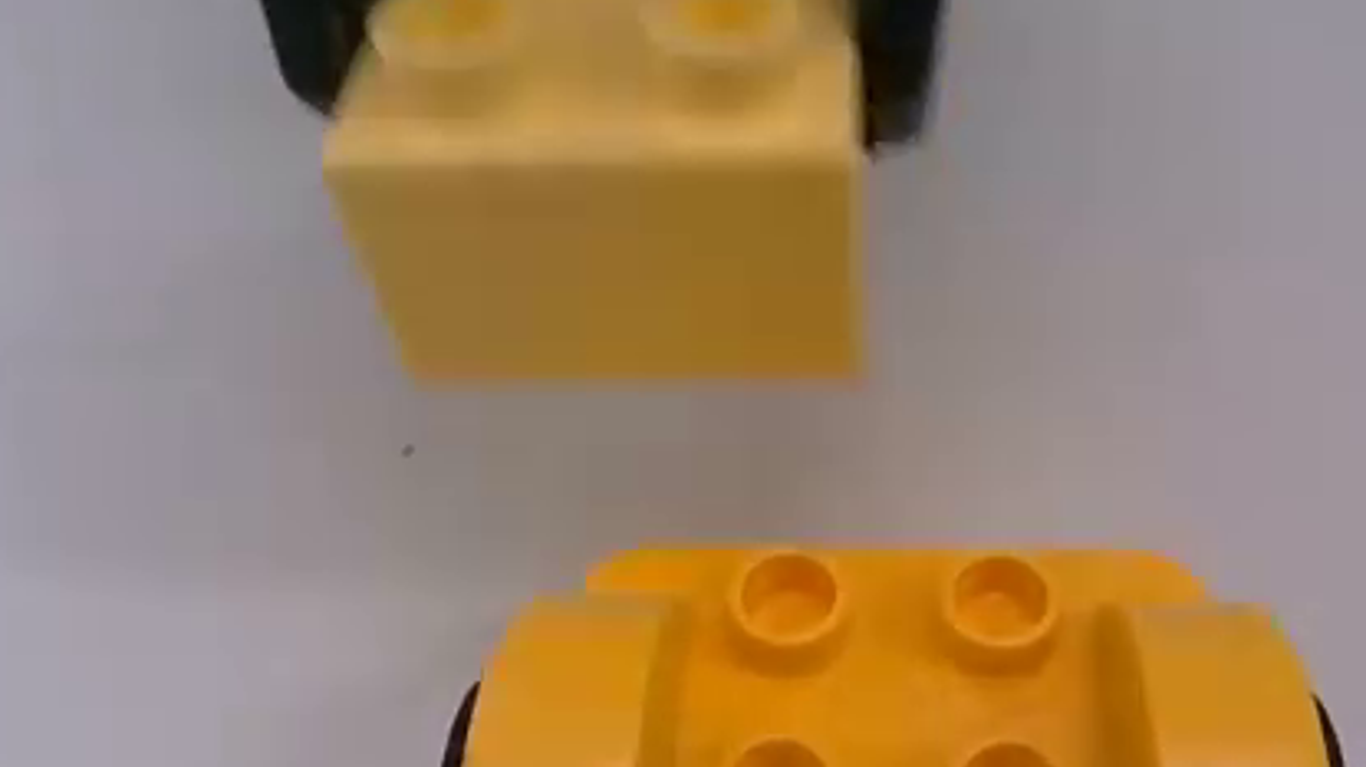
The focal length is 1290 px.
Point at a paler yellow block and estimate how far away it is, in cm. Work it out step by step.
Pixel: (597, 146)
Endpoints: (336, 118), (856, 110)
Apparent span = √((856 − 336)² + (118 − 110)²) = 520 px
True span ≈ 3.1 cm
Depth = focal length × true span / apparent span = 1290 × 3.1 / 520 = 7.7 cm
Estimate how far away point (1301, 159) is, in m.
0.165
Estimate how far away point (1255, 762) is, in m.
0.081
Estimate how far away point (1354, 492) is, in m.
0.134
